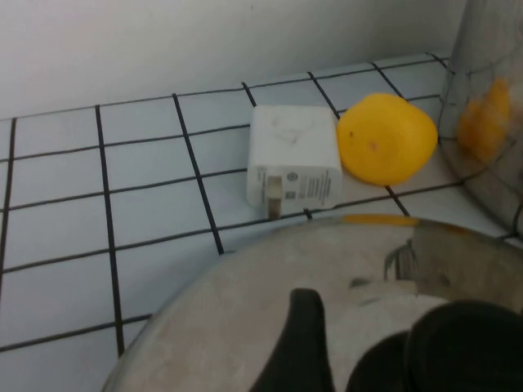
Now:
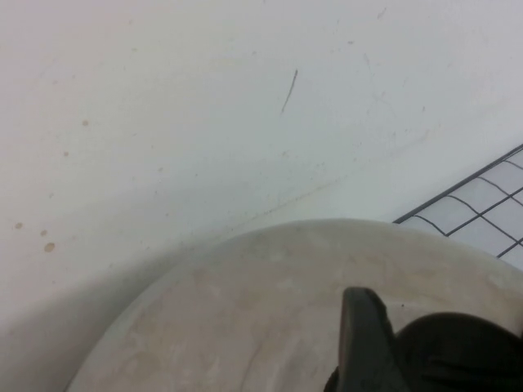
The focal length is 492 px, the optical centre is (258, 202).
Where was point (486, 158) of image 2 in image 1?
out of view
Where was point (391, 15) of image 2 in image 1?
out of view
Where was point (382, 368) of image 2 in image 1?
on the gripper
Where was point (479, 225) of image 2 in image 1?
out of view
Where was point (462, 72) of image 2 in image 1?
out of view
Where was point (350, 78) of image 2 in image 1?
out of view
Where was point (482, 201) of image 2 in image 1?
out of view
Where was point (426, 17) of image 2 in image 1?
out of view
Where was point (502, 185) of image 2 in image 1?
out of view
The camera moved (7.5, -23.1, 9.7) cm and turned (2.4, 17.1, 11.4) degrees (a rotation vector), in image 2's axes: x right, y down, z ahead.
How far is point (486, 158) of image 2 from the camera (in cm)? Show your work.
In image 1: out of view, so can't triangulate
Depth: about 46.0 cm
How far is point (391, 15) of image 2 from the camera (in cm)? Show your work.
In image 1: out of view, so can't triangulate
Depth: about 28.1 cm
